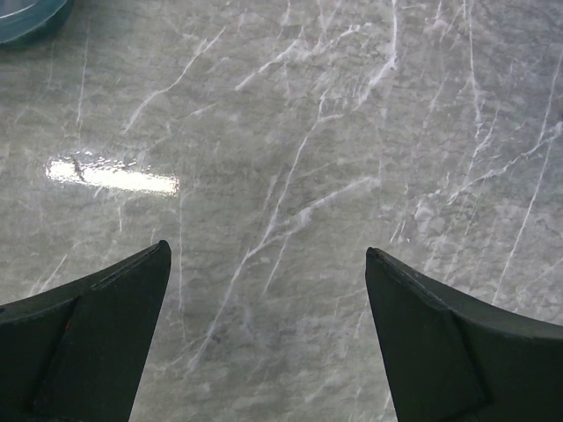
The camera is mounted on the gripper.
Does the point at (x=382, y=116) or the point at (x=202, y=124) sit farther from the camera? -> the point at (x=382, y=116)
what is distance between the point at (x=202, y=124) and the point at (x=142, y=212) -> 91mm
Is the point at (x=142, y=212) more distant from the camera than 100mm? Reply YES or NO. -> YES
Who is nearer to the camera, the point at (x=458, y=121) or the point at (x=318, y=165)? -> the point at (x=318, y=165)
